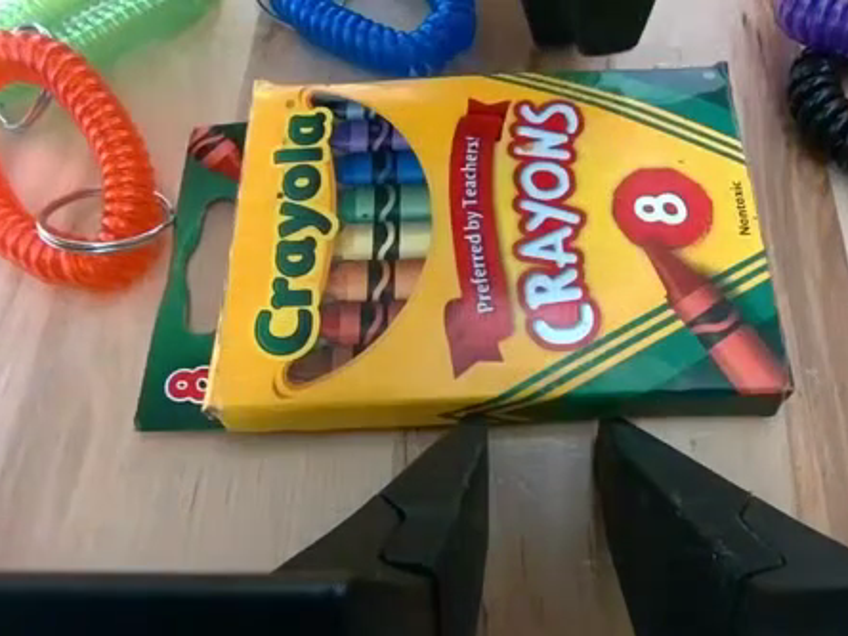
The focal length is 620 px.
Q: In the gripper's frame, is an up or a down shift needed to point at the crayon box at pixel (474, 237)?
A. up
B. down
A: A
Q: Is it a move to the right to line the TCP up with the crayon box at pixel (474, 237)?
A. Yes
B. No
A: B
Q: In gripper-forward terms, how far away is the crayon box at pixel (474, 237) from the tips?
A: 1.0 cm.
